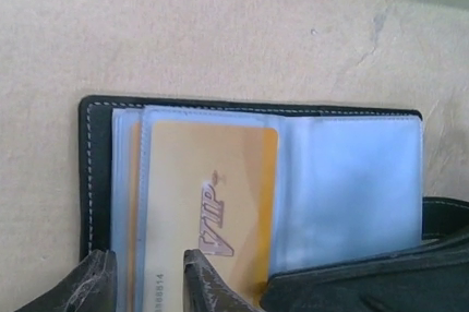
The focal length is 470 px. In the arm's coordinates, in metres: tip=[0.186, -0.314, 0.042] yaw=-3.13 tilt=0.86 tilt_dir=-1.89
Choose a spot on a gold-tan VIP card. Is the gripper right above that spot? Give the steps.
Gold-tan VIP card: pixel (212, 160)
Spot straight below the gripper: (128, 250)
Offset right in the picture ≈ 0.031 m
Offset up in the picture ≈ 0.033 m
Picture right, in the arm's axes = (cos(yaw), sin(yaw)) = (cos(-3.13), sin(-3.13)) = (-1.000, -0.012)
Picture up, in the arm's axes = (-sin(yaw), cos(yaw)) = (0.012, -1.000)
Move = offset right × picture right + offset up × picture up = 0.031 × (-1.000, -0.012) + 0.033 × (0.012, -1.000) = (-0.031, -0.033) m
Goal = tip + move = (0.186, -0.314) + (-0.031, -0.033) = (0.155, -0.347) m
Distance to move = √((-0.031)² + (-0.033)²) = 0.045 m
Lined up (within 0.02 m)? 0.045 ≥ 0.02, so no
